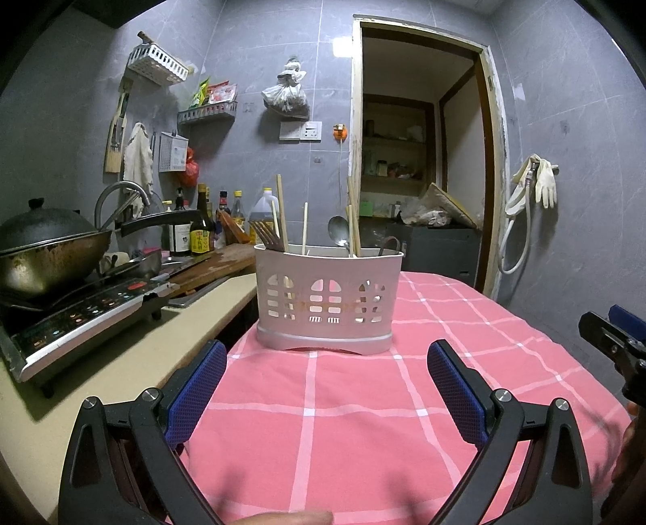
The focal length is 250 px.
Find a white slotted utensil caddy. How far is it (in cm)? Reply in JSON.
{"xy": [324, 298], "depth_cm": 28.7}
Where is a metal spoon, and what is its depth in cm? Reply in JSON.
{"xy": [337, 225], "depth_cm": 34.9}
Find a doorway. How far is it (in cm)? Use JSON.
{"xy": [404, 148], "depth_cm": 206.6}
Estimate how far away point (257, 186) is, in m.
0.959
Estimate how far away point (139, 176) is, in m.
0.619
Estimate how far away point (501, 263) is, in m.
0.888
